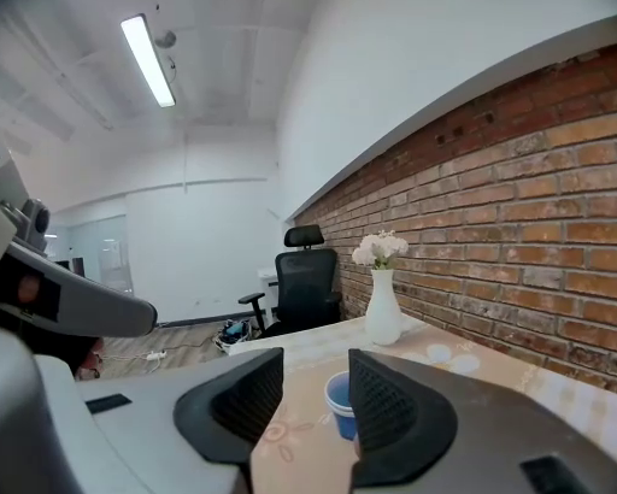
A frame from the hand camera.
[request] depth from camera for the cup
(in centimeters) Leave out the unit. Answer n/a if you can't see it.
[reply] 17
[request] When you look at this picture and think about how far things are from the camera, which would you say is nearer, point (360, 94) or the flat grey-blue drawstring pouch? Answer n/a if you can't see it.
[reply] n/a
